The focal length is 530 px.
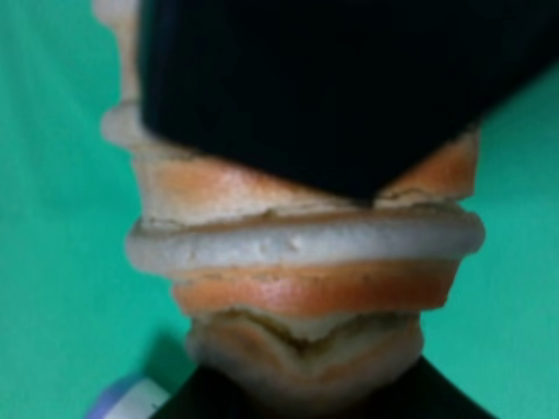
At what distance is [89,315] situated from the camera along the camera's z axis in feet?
1.065

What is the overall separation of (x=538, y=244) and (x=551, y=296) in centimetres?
2.8

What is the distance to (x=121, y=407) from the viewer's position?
0.877 ft

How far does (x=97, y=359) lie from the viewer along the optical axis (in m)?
0.324

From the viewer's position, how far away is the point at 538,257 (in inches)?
11.45

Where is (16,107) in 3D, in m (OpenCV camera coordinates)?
(-0.161, -0.061, 0.330)

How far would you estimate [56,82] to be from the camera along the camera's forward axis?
325 millimetres

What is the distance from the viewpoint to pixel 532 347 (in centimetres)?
29.0

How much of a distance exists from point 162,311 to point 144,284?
0.019 m

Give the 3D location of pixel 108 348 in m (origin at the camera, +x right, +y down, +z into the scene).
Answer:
(-0.102, 0.086, 0.322)

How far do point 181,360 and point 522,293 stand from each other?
7.70 inches

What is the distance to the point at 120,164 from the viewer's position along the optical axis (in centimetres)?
31.8

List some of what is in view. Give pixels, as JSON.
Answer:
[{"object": "roll", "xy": [306, 263]}]

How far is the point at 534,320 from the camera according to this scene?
0.290 m

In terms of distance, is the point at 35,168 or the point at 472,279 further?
the point at 35,168

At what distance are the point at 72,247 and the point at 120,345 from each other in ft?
0.217

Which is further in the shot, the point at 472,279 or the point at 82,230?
the point at 82,230
